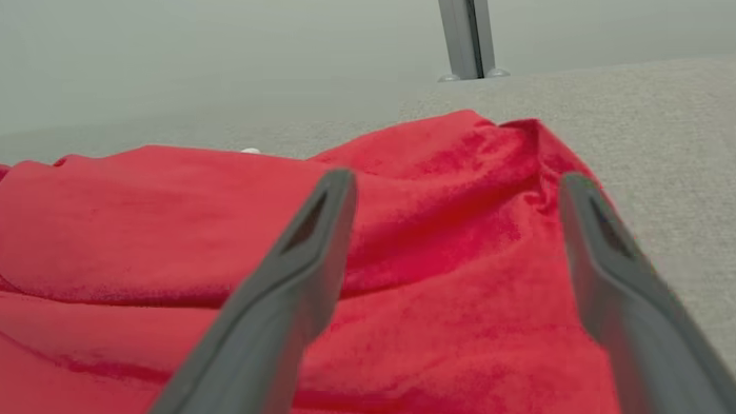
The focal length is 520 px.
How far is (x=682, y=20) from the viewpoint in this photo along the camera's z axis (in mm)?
570

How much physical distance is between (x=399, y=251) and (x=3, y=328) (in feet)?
0.581

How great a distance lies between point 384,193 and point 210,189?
0.108m

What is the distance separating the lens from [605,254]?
0.263 feet

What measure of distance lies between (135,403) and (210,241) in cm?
7.3

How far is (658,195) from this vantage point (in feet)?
0.785

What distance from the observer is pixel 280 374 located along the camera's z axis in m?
0.074

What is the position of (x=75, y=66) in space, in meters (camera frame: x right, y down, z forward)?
(-0.466, -0.228, 0.894)

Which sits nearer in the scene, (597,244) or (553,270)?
(597,244)

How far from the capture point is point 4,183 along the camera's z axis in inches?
11.67

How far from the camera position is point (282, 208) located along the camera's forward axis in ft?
0.888

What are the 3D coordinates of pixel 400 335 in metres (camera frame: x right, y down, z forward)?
(0.012, 0.046, 0.192)

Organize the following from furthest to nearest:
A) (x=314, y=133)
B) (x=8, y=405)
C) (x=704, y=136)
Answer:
(x=314, y=133)
(x=704, y=136)
(x=8, y=405)

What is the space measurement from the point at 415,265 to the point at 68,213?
17.0cm

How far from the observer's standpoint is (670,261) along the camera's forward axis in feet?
0.680

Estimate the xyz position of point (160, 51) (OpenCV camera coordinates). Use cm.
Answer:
(-31.2, -24.0, 82.7)

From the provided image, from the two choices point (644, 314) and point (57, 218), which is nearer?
point (644, 314)

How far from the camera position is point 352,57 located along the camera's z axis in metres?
0.741

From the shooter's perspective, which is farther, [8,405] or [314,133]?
[314,133]

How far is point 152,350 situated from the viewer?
22.0 centimetres

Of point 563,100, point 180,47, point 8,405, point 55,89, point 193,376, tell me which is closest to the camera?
point 193,376

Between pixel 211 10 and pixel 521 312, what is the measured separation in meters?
0.713

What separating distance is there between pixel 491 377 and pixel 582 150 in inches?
6.50
